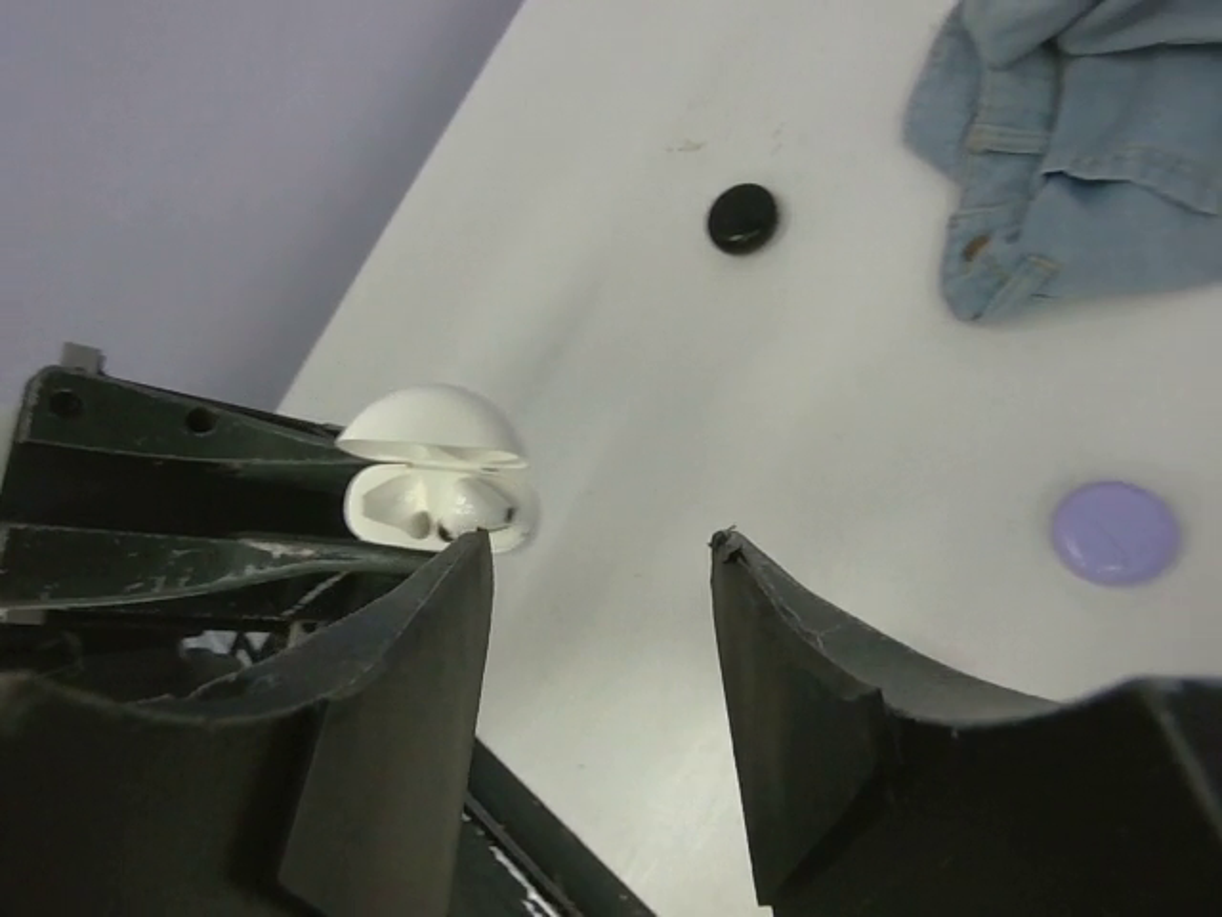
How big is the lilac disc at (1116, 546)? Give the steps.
Actual size ≈ 4.8 cm
Edges: (1116, 482), (1116, 585)
Apparent size = 585 − 482 = 103 px
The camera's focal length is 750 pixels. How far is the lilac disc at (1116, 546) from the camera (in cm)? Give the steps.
Depth = focal length × actual size / apparent size = 750 × 4.8 / 103 = 35.0 cm
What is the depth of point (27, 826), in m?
0.04
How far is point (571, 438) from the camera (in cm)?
52.0
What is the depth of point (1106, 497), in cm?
34.4
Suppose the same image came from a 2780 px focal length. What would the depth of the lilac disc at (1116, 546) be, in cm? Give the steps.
Depth = focal length × actual size / apparent size = 2780 × 4.8 / 103 = 129.6 cm
